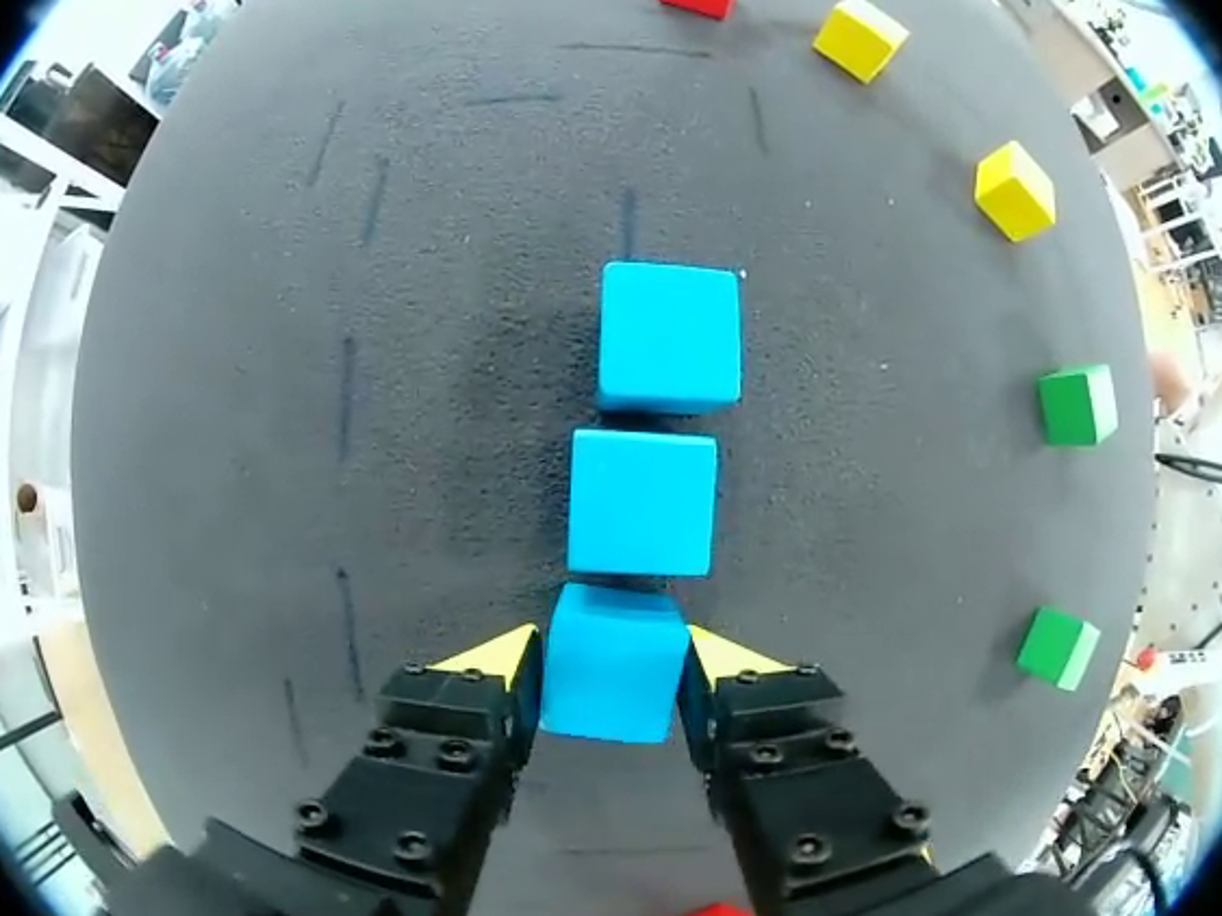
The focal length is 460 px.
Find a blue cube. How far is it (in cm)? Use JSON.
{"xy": [671, 317], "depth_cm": 9.3}
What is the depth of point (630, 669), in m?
0.090
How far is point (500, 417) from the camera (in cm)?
12.2
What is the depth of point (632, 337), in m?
0.093
